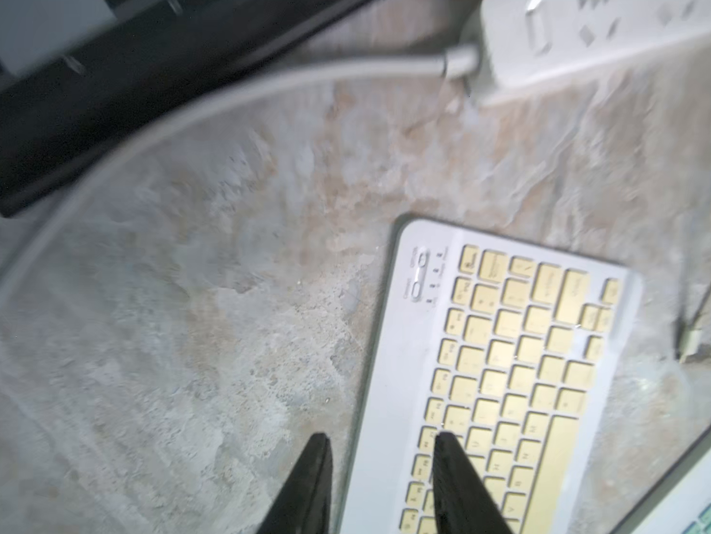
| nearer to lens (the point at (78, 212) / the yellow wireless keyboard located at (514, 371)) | the point at (78, 212) |
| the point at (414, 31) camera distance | 16cm |
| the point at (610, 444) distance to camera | 20cm |
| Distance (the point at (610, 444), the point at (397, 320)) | 17cm |
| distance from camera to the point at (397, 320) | 18cm |
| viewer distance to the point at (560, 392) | 20cm |
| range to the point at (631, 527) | 21cm |
